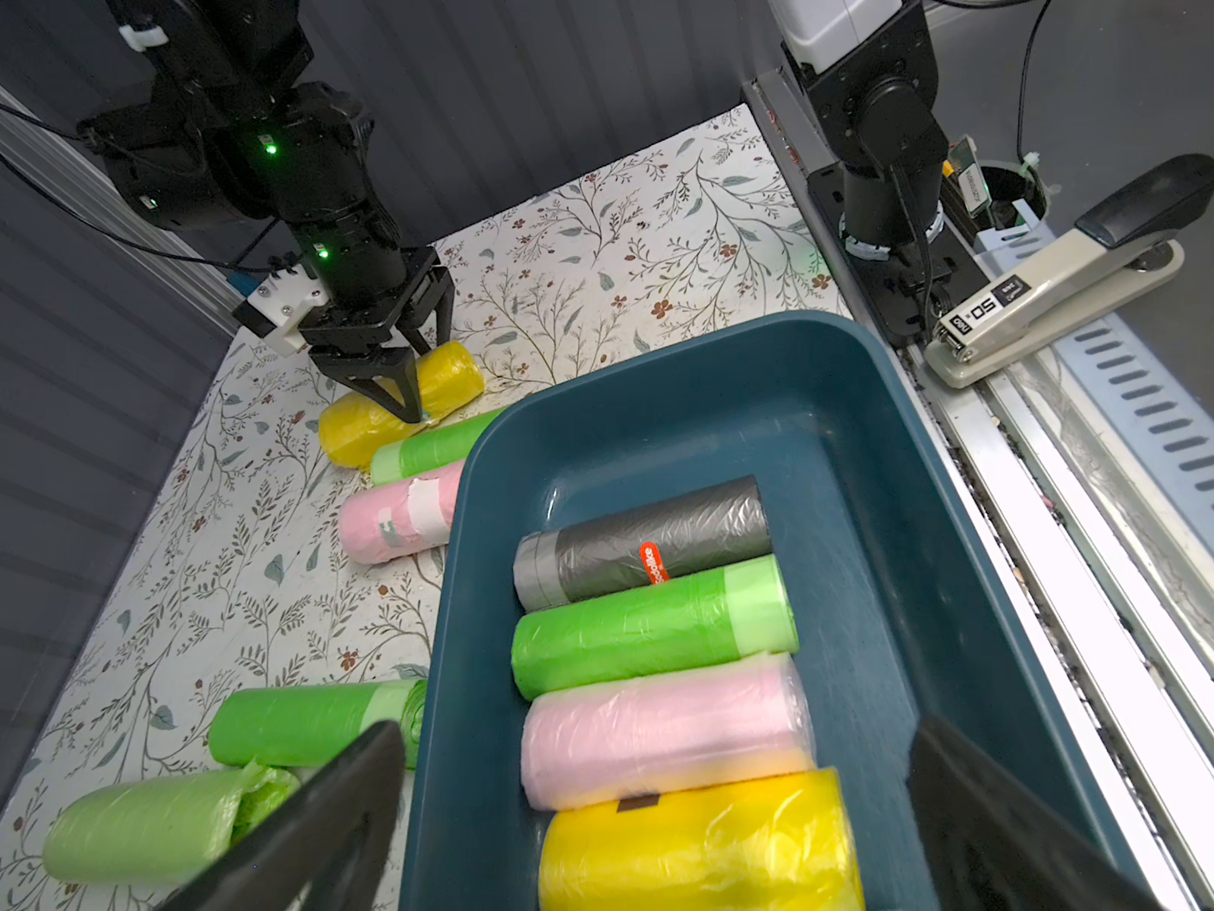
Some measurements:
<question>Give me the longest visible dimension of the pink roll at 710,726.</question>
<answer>128 millimeters</answer>
